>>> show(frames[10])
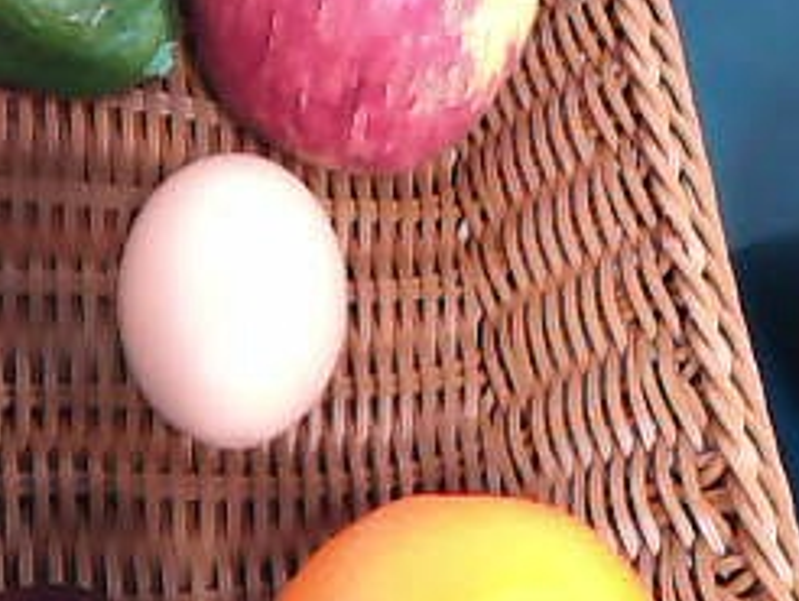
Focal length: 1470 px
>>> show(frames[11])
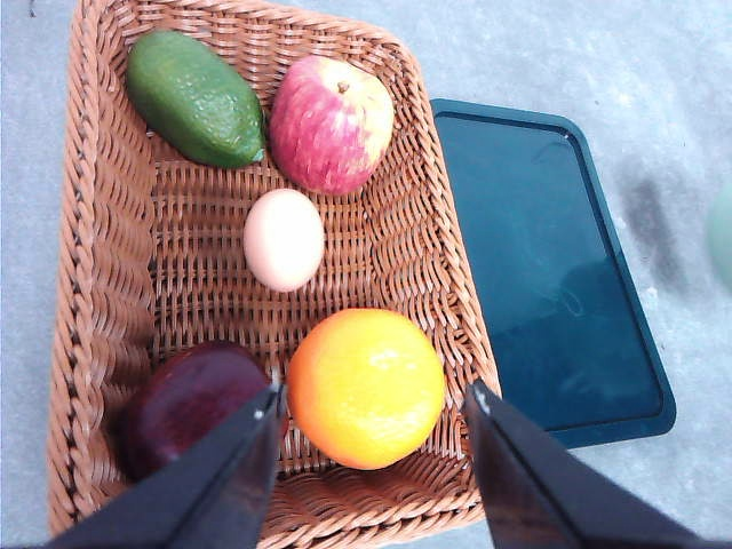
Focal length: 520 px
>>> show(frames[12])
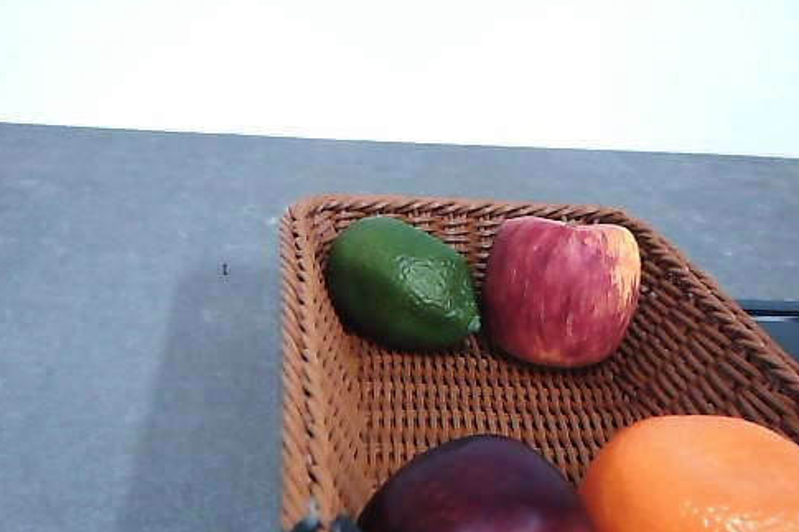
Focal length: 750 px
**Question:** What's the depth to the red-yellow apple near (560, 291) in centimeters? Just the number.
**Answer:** 33.0

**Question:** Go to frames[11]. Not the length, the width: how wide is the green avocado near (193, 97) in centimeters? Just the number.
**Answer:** 5.5

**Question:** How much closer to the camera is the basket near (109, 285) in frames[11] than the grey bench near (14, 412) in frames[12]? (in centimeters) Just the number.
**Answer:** 10.1

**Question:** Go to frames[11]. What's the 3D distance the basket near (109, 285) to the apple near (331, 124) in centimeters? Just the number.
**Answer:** 13.4

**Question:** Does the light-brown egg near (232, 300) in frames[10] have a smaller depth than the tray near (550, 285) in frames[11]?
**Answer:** Yes.

